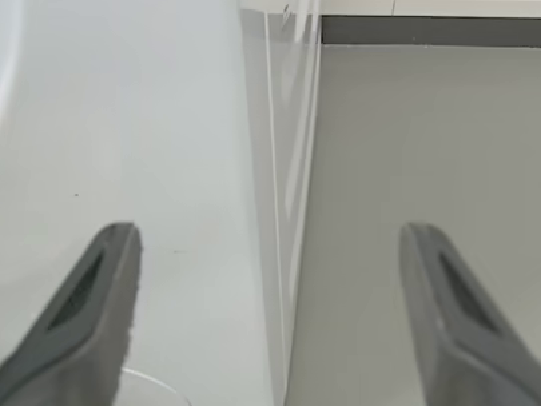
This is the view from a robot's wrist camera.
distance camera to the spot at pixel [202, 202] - 298 millimeters
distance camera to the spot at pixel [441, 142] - 763 millimeters
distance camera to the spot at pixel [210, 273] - 336 millimeters
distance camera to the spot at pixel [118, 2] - 227 millimeters
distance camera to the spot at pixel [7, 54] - 254 millimeters
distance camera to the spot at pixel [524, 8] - 833 millimeters
